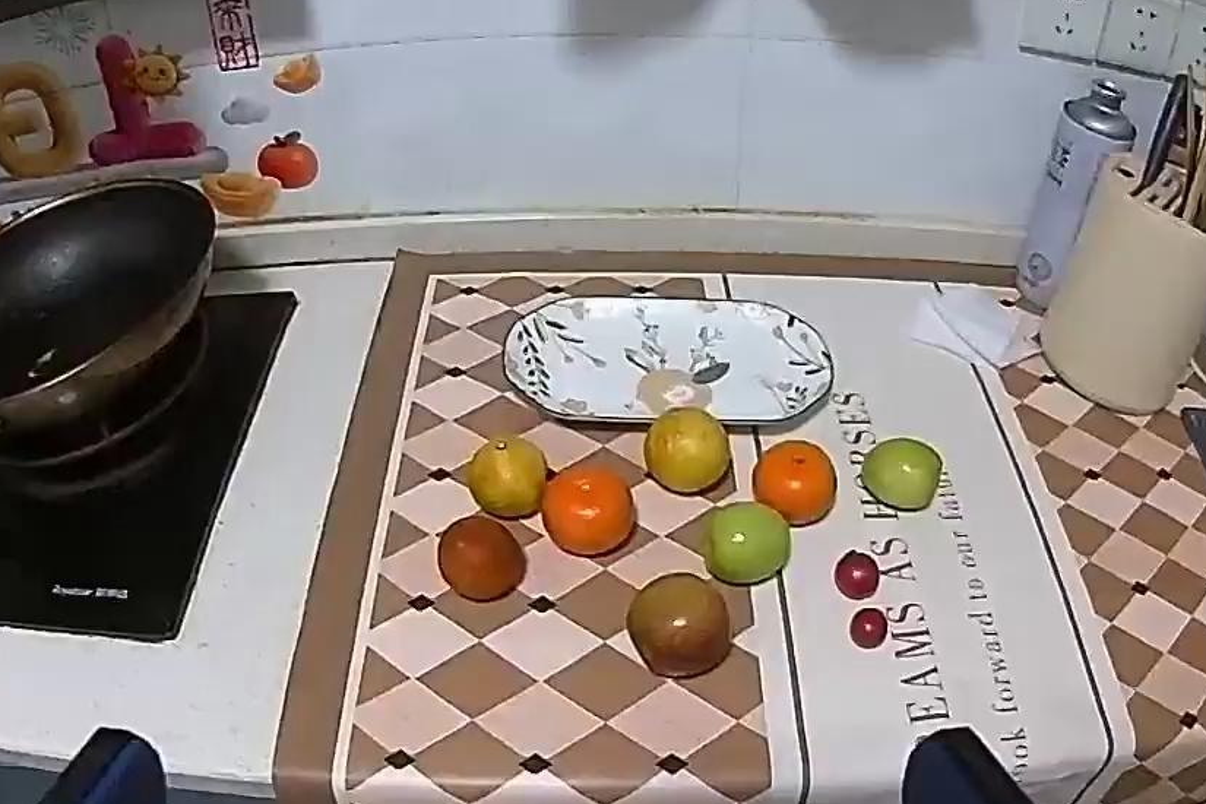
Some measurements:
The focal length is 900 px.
Q1. Using the black pan at (59,300) as the origin, is the brownish-red fruit at (676,624) up or down along the image's vertical axis?
A1. Down.

Q2. If the patterned plate at (760,358) were picked up and set down at the checked cloth at (556,782), which way would it have moved across the image: left or right?
A2. Left.

Q3. The camera is staying still. Which way should the stove at (117,563) move so it's centred from side to side in the photo?
A3. Right.

Q4. Against the black pan at (59,300), is the checked cloth at (556,782) positioned right or left in this shot?
A4. Right.

Q5. Is the brownish-red fruit at (676,624) less than 1 inch wide from edge to edge? Write 1 for yes and 0 for no.
A5. 0

Q6. The black pan at (59,300) stays put; if you carried the brownish-red fruit at (676,624) there, would you move it right or left across the image?
A6. Left.

Q7. Within the camera frame, is the checked cloth at (556,782) situated up or down from the stove at (117,563)?
A7. Down.

